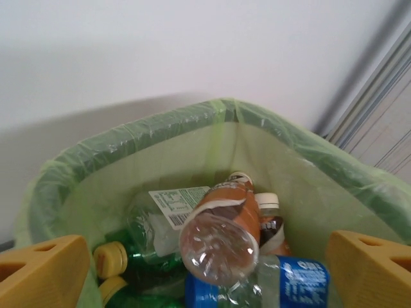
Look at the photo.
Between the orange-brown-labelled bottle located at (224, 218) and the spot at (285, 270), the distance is 7.9 cm.
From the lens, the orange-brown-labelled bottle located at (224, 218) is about 17.2 cm away.
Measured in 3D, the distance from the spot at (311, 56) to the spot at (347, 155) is 37.1 cm.
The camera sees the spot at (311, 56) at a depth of 53.3 cm.
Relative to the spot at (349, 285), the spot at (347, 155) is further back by 16.2 cm.
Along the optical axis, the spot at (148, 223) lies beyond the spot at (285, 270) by 3.4 cm.
